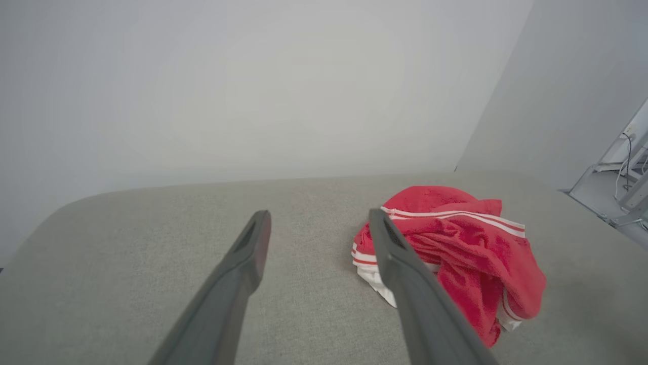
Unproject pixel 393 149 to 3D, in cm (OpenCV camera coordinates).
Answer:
(20.4, -13.5, 73.6)

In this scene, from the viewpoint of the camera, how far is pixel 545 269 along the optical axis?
373 mm

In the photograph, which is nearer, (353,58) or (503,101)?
(353,58)

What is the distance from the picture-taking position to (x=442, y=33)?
1.883 feet

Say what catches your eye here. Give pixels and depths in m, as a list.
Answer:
- garment [455,249]: 0.252 m

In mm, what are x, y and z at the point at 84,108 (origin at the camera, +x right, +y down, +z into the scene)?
(-459, -166, 451)

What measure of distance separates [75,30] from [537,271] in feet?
2.48

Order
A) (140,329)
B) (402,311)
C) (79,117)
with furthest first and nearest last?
(79,117) > (140,329) > (402,311)

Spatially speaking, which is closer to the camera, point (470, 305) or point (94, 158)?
point (470, 305)

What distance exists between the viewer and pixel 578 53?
72.4 centimetres

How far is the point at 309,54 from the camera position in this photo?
20.42 inches

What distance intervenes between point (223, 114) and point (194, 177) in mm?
177

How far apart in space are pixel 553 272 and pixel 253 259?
483 mm

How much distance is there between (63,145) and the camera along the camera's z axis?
0.48 m

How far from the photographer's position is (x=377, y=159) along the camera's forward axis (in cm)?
74.1

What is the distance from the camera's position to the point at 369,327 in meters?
0.27

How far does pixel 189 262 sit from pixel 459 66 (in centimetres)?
74.8

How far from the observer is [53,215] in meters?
0.37
